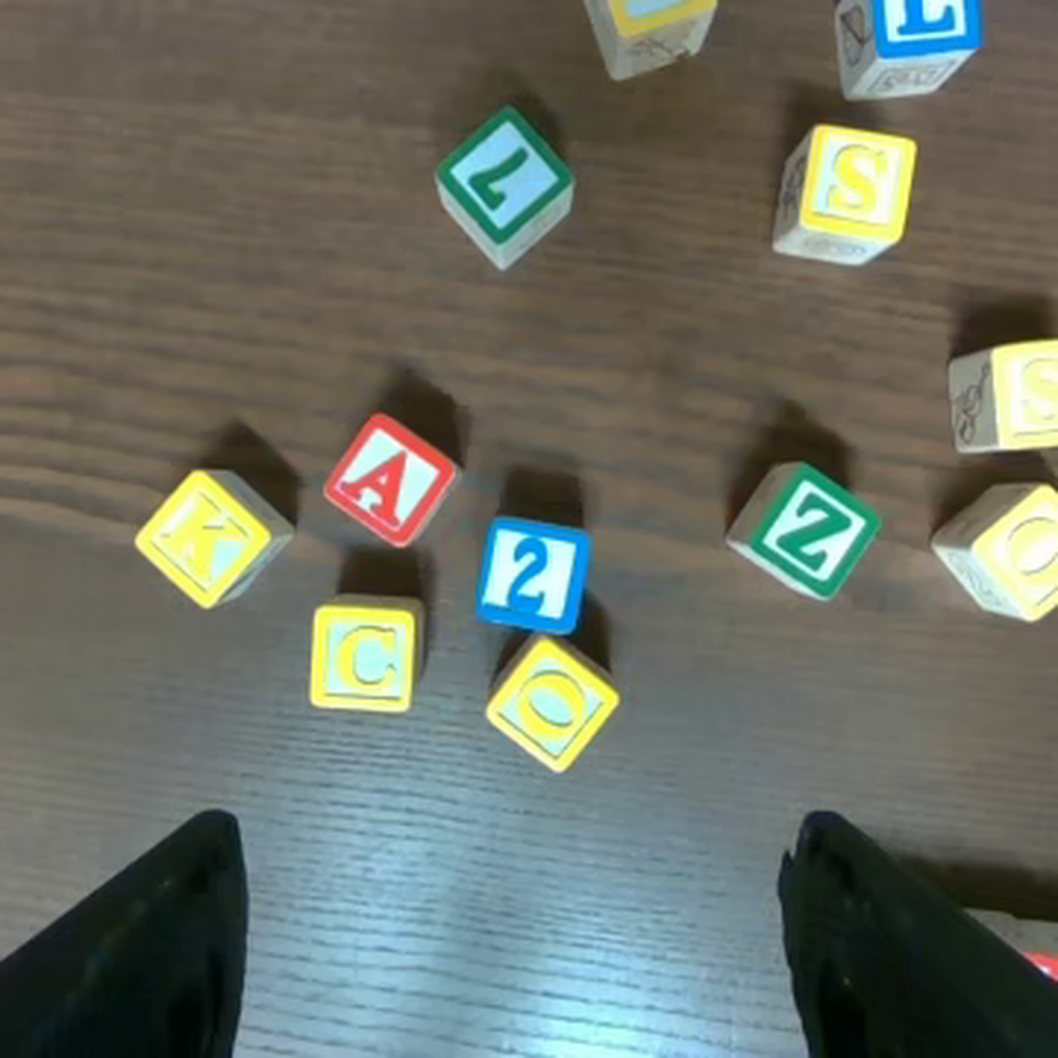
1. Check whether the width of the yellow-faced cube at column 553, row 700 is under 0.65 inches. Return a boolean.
False
